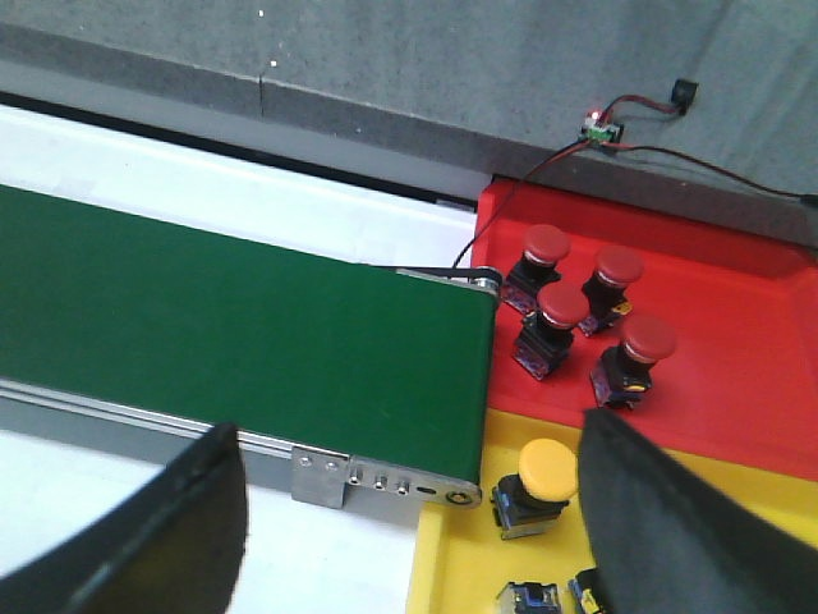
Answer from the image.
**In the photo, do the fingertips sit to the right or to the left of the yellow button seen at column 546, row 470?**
Left.

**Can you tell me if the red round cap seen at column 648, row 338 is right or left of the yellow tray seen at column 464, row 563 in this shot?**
Right.

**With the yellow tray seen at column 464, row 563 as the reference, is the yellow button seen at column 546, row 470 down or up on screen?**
Up.

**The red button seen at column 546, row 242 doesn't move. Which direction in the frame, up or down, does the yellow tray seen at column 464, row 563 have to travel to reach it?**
Up.

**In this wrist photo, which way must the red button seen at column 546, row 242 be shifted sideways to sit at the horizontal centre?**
Left.

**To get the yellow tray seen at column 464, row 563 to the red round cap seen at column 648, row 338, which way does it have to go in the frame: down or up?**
Up.

